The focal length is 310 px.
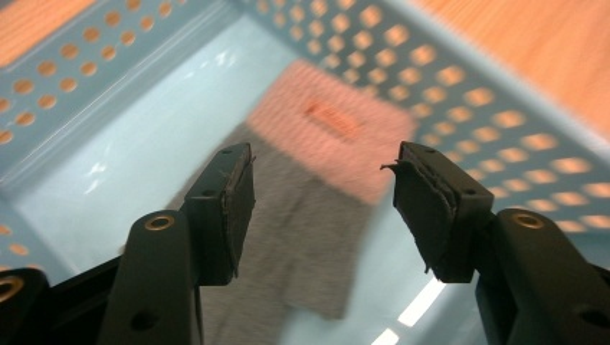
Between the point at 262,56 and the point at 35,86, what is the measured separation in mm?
133

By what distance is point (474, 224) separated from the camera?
76mm

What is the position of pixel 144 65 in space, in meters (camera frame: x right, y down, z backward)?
(-0.108, -0.073, -0.211)

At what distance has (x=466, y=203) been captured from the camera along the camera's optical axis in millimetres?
74

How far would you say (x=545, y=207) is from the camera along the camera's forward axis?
0.150 metres

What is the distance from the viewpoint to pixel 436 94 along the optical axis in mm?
147

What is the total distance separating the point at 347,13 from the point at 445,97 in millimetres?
62

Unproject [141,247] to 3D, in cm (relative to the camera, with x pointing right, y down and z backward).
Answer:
(-3.3, 1.6, -6.3)

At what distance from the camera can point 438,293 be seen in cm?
17.8

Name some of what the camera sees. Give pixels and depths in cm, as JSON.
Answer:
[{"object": "pink block", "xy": [337, 132], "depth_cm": 18.8}, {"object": "grey block", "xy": [302, 237], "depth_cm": 17.8}]

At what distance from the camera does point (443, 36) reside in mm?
123

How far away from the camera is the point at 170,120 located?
0.204 m

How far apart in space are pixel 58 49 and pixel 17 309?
6.69 inches

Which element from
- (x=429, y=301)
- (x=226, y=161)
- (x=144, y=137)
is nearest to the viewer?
(x=226, y=161)

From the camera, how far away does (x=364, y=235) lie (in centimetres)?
18.4

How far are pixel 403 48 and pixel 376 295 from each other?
5.21 inches

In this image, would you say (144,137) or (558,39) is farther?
(558,39)

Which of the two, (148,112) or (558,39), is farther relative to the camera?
(558,39)
